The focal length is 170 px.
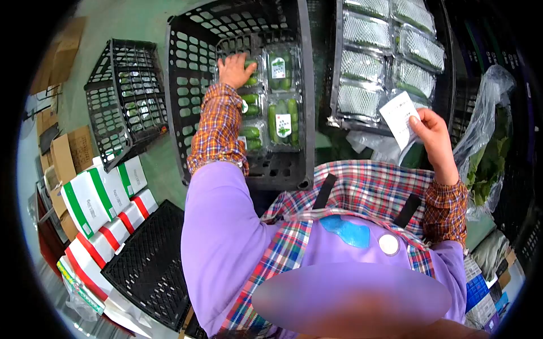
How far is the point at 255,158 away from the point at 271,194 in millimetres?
204

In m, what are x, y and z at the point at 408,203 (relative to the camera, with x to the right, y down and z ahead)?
(0.284, 0.070, 0.306)

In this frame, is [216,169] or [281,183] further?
[281,183]

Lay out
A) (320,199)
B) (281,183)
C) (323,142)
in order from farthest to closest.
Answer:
(323,142), (320,199), (281,183)

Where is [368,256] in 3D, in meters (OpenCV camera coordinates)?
(0.113, 0.110, 0.184)

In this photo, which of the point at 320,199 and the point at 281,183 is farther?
the point at 320,199

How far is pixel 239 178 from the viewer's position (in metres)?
0.253

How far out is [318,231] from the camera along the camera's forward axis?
21.7 centimetres

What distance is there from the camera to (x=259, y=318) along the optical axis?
10.7 centimetres

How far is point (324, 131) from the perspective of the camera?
56.9 centimetres

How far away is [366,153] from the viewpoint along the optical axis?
0.584 meters

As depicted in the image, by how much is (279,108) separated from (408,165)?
0.526 m

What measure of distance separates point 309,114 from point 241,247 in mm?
259

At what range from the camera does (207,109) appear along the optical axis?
334 millimetres

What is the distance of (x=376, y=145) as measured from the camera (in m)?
0.473

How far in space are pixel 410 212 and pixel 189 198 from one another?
424 millimetres

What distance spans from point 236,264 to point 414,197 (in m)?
0.373

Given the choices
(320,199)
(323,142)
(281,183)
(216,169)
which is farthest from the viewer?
(323,142)

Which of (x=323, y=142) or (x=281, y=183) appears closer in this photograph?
(x=281, y=183)

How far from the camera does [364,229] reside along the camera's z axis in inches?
8.62

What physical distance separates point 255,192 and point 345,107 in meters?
0.343

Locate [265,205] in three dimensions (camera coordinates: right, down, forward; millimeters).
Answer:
(-34, 72, 366)

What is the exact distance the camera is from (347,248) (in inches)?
7.69
